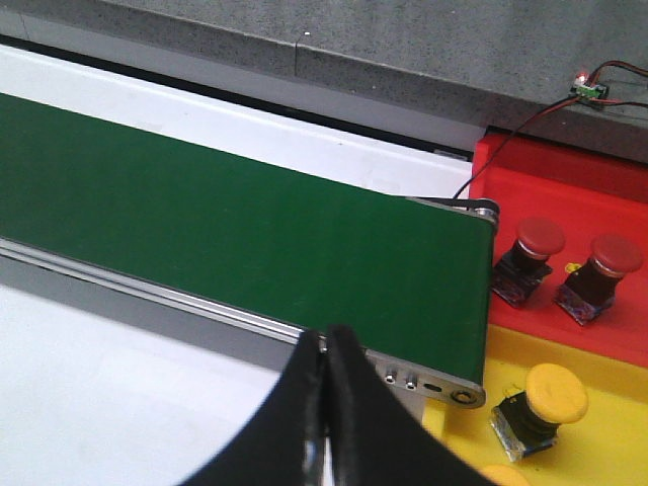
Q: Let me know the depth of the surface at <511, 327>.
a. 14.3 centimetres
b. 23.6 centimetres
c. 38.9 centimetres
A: c. 38.9 centimetres
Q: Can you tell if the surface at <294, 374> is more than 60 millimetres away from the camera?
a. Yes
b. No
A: a. Yes
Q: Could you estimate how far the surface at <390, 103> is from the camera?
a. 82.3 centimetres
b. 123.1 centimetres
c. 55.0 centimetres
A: c. 55.0 centimetres
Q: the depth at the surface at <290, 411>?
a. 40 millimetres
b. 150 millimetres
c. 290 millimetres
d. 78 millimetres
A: d. 78 millimetres
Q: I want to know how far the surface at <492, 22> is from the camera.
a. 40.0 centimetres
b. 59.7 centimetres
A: b. 59.7 centimetres
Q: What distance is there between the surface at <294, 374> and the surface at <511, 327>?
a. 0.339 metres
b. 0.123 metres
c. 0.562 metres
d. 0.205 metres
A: a. 0.339 metres
